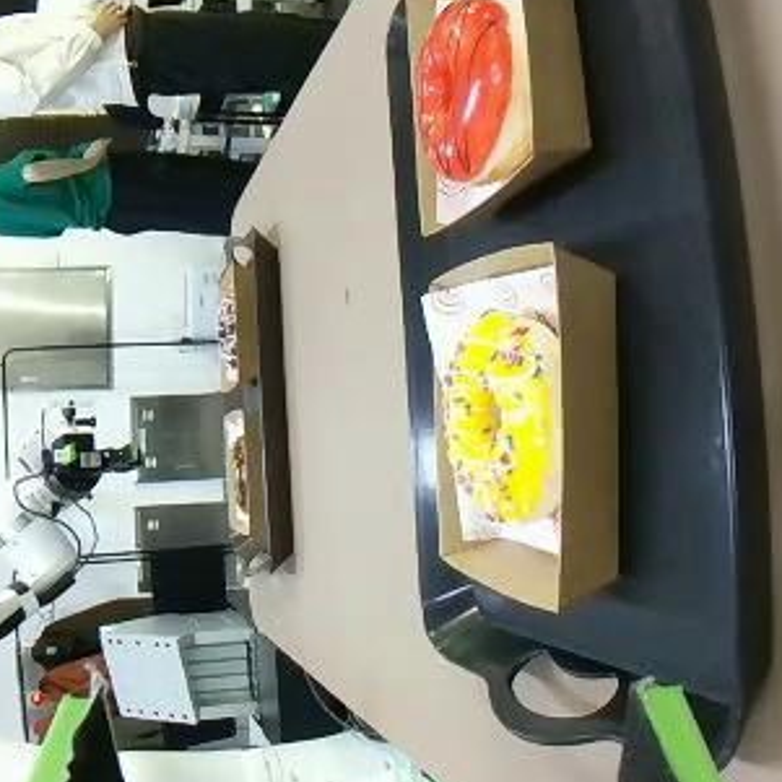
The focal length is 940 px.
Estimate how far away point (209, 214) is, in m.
3.106
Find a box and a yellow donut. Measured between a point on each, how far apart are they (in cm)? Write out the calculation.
Box: pixel (549, 583), depth: about 37.9 cm
Yellow donut: pixel (505, 370), depth: about 40.4 cm
Offset in the image plane: about 9.1 cm
Depth offset = 40.4 - 37.9 = 2.5 cm
Straight-line distance = sqrt(offset in the image plane^2 + depth offset^2) = sqrt(9.1^2 + 2.5^2) = 9.4 cm
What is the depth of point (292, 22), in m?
2.529
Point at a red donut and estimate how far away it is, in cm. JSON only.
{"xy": [463, 97], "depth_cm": 41.9}
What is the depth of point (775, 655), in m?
0.289
